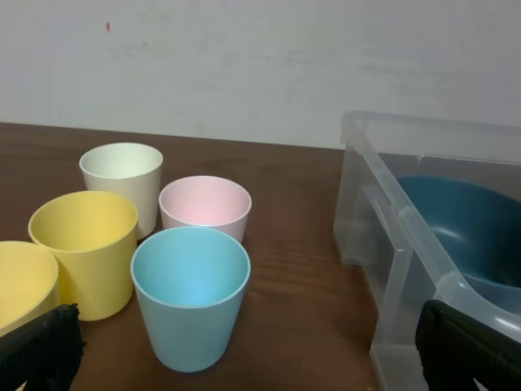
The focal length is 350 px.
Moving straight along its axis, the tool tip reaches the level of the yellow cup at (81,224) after 19.9cm.
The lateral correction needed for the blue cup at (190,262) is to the left.
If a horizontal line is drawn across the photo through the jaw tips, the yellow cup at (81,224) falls above it.
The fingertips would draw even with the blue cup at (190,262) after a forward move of 15.6cm.
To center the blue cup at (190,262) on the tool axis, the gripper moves 4.1cm left and 9.7cm down.
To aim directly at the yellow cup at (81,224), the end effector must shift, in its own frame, down.
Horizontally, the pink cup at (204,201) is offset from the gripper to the left.
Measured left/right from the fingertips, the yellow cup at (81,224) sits 14.3cm left.
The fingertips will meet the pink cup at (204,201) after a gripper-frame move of 4.0cm left, 9.5cm down and 25.8cm forward.
